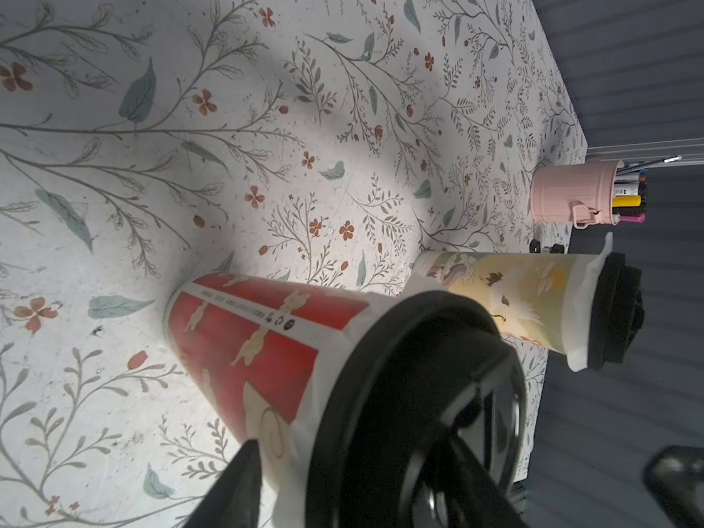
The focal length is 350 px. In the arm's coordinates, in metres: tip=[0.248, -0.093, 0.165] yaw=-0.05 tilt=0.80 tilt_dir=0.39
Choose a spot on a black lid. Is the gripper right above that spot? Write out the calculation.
Black lid: at (616, 313)
Spot straight below the gripper: (347, 455)
Offset right in the picture ≈ 0.250 m
Offset up in the picture ≈ -0.013 m, ignoring height (the point only appears above the landing spot because of the viewpoint)
Picture right, in the arm's axes = (cos(yaw), sin(yaw)) = (cos(-0.05), sin(-0.05)) = (0.999, -0.050)
Picture up, in the arm's axes = (-sin(yaw), cos(yaw)) = (0.050, 0.999)
Move = offset right × picture right + offset up × picture up = 0.250 × (0.999, -0.050) + (-0.013) × (0.050, 0.999) = (0.249, -0.025) m
Goal = tip + move = (0.248, -0.093) + (0.249, -0.025) = (0.497, -0.118) m
Length of the move = √(0.249² + (-0.025)²) = 0.250 m
Lined up (within 0.02 m)? 0.250 ≥ 0.02, so no
